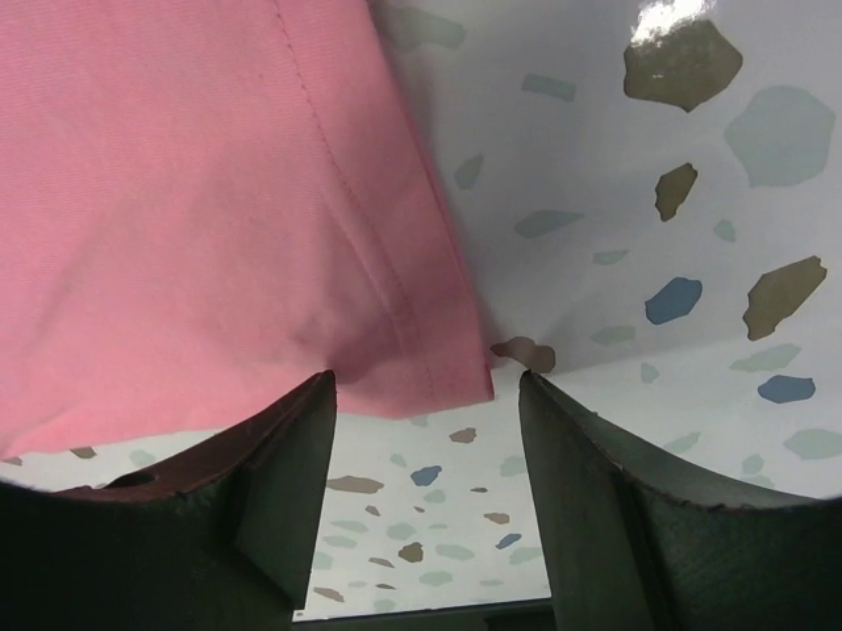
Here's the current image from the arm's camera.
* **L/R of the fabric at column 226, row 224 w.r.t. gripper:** left
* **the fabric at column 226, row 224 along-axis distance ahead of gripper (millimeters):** 20
